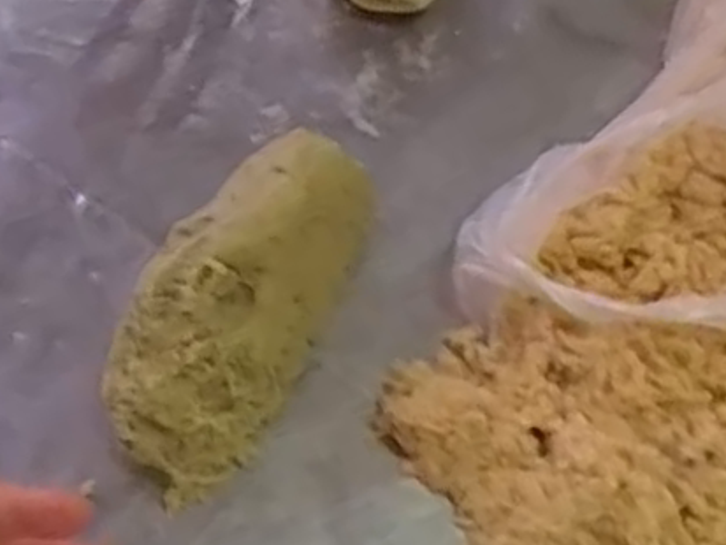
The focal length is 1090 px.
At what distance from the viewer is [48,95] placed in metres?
0.58

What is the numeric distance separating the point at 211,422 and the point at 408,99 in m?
0.23

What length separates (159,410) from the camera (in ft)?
1.53

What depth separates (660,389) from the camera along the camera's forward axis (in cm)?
47.1

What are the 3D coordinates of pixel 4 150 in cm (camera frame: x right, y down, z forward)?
(-19.0, -6.5, 56.2)

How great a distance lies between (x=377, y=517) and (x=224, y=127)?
0.22 meters

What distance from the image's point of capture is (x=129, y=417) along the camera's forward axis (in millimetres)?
464

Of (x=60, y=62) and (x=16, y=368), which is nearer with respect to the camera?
(x=16, y=368)

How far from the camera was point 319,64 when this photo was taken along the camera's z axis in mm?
607

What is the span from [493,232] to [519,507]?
0.12 metres

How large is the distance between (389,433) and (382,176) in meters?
0.15

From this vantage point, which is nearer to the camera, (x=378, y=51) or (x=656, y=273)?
(x=656, y=273)

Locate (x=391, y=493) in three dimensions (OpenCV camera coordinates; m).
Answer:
(0.012, 0.100, 0.496)

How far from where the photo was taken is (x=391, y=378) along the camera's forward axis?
518 mm

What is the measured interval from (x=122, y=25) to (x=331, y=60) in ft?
0.39

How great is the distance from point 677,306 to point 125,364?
23.6cm

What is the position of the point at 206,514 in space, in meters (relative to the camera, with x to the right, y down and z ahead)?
(-0.072, 0.111, 0.490)

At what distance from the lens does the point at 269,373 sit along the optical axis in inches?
19.08

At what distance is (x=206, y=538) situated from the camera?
0.48 metres

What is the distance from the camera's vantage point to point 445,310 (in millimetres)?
526
